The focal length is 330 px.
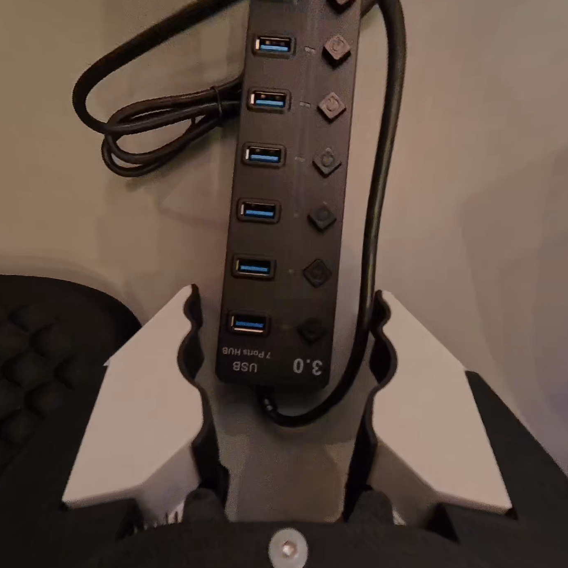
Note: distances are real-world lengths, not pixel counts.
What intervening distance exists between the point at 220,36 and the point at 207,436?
0.200m

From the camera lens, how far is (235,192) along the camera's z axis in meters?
0.137

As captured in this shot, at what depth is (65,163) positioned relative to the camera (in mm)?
174

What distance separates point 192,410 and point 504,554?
64 mm

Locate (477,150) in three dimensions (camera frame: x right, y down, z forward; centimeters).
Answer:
(9.4, -6.3, 17.0)

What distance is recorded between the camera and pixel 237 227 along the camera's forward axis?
0.441 feet

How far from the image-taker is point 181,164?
173 mm

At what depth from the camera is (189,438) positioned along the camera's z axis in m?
0.067

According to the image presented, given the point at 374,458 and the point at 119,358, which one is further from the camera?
the point at 119,358

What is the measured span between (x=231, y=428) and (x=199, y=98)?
0.487ft

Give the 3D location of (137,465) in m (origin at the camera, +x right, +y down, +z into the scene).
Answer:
(-0.029, 0.036, 0.061)

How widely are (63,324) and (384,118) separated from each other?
144 mm

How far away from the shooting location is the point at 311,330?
12.7 cm

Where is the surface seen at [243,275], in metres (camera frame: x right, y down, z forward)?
(-0.016, -0.002, 0.131)

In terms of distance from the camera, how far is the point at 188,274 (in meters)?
0.159

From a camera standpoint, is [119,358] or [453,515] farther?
[119,358]

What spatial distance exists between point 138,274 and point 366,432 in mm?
130

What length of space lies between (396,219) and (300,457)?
0.118 m

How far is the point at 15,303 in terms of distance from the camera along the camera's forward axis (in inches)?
5.45

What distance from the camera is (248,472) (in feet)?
0.446
